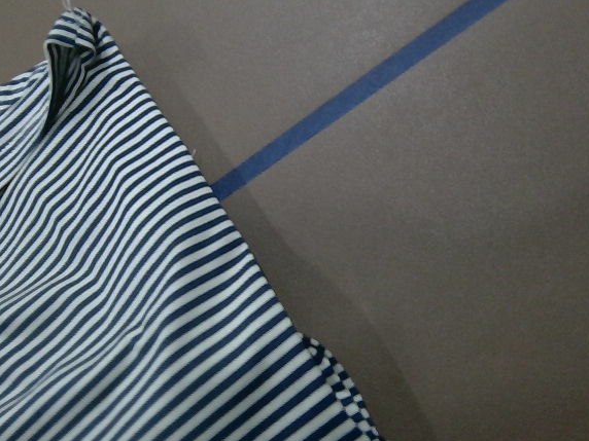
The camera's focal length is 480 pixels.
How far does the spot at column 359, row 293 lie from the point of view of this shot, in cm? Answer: 18 centimetres
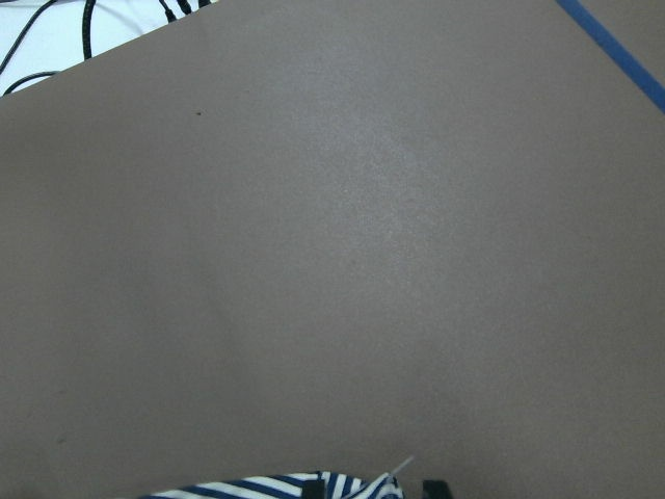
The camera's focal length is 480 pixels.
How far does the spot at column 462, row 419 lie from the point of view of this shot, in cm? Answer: 19 centimetres
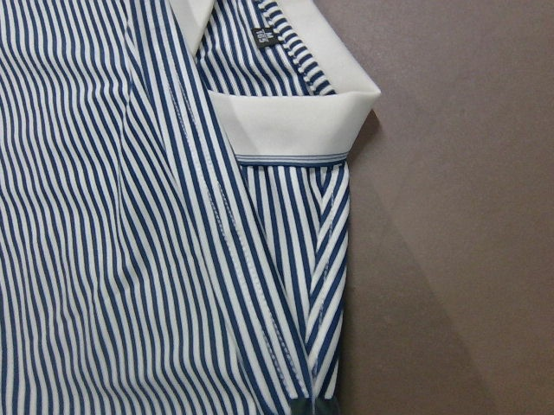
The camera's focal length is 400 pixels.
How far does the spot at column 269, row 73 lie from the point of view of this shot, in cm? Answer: 25 centimetres
